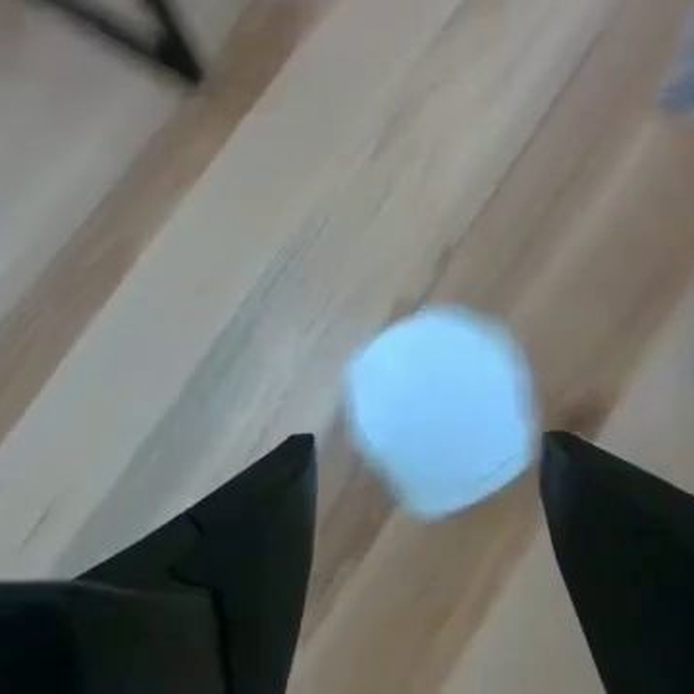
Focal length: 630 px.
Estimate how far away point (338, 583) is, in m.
0.21
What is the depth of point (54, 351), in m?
0.23
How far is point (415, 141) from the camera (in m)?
0.24
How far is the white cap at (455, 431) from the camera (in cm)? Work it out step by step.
Actual size ≈ 4.3 cm
Opposite edges: (401, 323), (486, 493)
Apparent size = √((486 − 401)² + (493 − 323)²) = 190 px
Distance from the camera = focal length × actual size / apparent size = 630 × 4.3 / 190 = 14.3 cm
